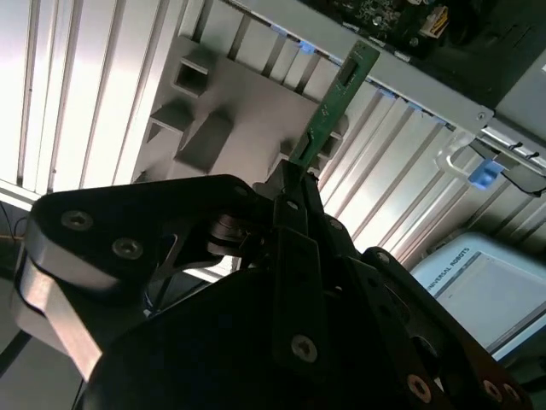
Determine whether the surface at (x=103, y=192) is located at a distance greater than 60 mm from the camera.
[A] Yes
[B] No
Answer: [A]
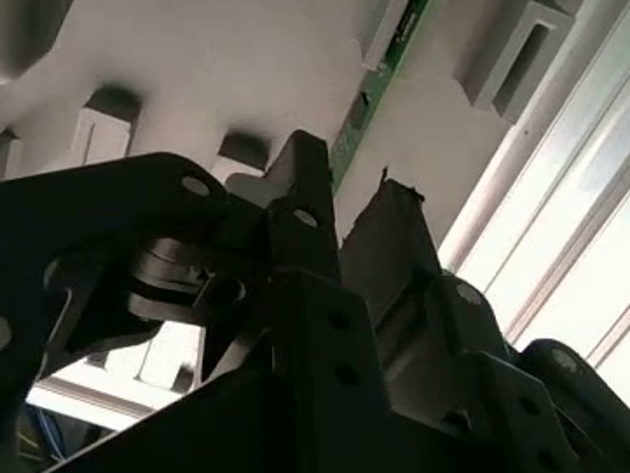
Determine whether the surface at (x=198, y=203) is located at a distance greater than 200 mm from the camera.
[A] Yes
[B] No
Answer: [B]
